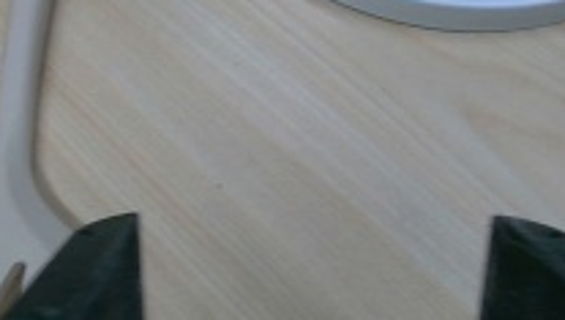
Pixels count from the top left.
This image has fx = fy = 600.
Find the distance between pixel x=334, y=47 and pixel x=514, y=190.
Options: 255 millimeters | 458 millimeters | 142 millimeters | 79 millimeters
79 millimeters

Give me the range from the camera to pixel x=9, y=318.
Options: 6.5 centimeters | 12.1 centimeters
6.5 centimeters

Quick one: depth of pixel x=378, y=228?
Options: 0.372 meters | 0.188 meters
0.188 meters

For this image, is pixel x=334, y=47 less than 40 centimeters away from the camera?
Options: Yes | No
Yes

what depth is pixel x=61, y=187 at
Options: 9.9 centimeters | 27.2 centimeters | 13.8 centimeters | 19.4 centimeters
19.4 centimeters

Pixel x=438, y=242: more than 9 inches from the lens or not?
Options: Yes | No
No

